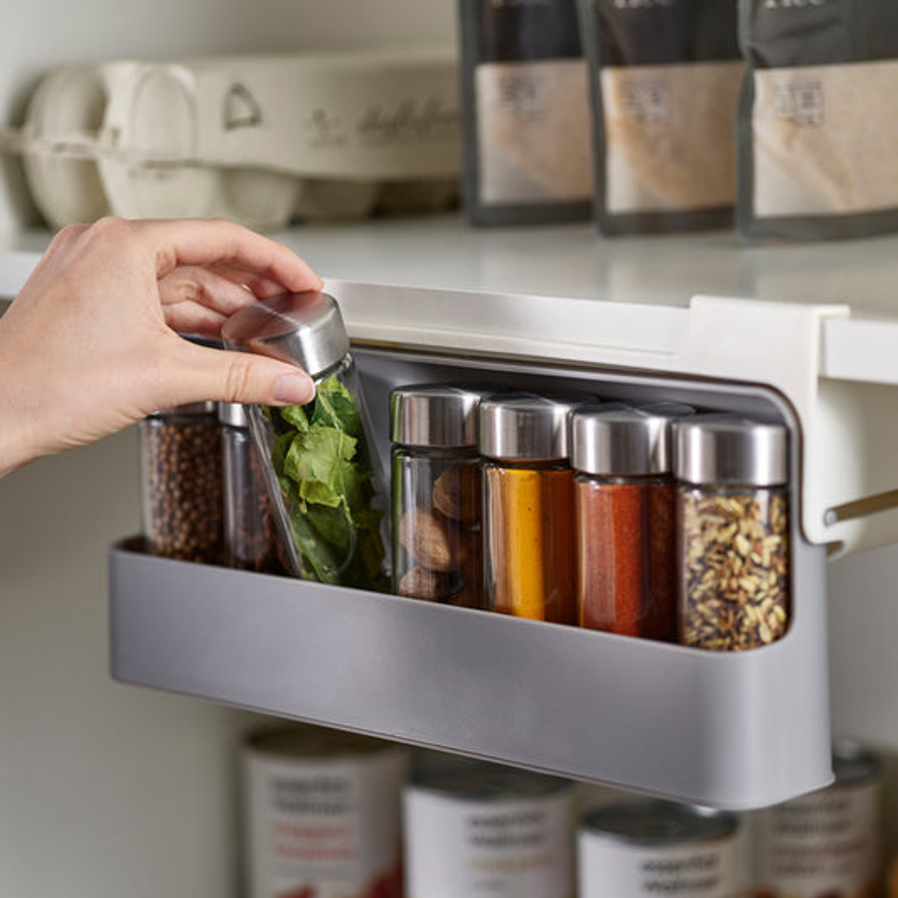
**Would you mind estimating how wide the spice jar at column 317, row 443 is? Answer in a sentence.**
That'd be about 42 mm.

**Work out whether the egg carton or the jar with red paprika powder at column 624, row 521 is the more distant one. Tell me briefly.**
The egg carton, I'd say.

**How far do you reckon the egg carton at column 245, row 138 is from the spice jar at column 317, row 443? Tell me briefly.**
Close to 314 mm.

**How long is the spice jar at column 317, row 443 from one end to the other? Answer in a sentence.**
My estimate is 112 mm.

